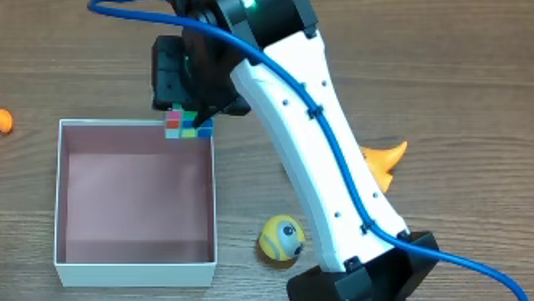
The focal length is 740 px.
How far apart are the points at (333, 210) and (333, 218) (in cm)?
0.6
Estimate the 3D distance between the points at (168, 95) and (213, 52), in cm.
15.2
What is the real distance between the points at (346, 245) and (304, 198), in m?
0.056
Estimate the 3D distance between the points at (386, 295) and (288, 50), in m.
0.222
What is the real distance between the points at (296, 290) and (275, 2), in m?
0.238
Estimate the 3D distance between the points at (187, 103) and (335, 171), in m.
0.218
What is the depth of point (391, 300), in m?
0.623
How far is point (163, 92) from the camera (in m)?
0.713
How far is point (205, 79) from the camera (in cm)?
66.6
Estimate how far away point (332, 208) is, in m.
0.553
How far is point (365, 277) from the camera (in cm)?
55.1
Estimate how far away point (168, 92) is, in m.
0.714
